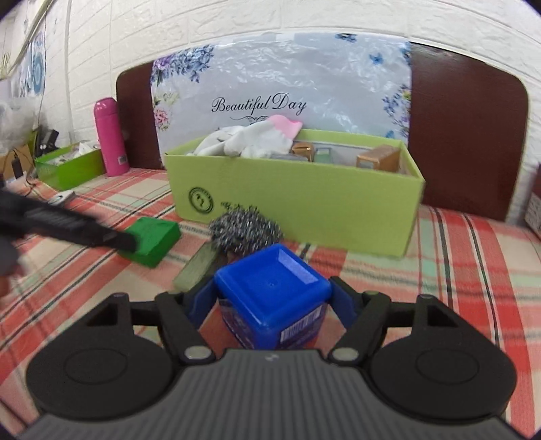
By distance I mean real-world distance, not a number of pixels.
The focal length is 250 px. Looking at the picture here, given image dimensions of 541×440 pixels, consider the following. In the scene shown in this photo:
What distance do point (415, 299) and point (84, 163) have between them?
68.6cm

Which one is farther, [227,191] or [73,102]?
[73,102]

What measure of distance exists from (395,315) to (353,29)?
0.387 metres

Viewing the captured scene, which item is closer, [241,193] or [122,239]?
[122,239]

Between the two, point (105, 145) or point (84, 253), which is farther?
point (105, 145)

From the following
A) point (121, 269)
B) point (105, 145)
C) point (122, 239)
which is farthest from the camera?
point (105, 145)

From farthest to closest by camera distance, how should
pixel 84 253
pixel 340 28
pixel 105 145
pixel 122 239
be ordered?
pixel 105 145, pixel 340 28, pixel 84 253, pixel 122 239

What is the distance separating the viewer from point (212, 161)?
0.822 feet

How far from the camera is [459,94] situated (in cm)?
24.7

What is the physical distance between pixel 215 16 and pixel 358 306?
19.73 inches

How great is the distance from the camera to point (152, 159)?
0.534 m

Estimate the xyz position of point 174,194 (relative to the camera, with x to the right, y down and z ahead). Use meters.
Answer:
(-0.119, -0.031, 0.295)

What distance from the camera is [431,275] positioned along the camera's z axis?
207mm

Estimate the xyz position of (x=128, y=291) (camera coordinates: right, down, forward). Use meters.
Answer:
(-0.135, 0.069, 0.204)

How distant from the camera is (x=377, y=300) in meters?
0.087

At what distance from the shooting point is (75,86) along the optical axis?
1.898 feet

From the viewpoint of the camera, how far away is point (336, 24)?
0.290 m

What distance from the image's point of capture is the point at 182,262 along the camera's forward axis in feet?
0.794

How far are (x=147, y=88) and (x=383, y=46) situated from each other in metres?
0.465

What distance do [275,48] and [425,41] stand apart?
0.770ft

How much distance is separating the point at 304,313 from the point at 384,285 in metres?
0.127

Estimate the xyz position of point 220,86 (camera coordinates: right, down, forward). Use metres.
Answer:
(-0.086, -0.228, 0.384)

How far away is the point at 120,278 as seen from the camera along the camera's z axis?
0.219 metres
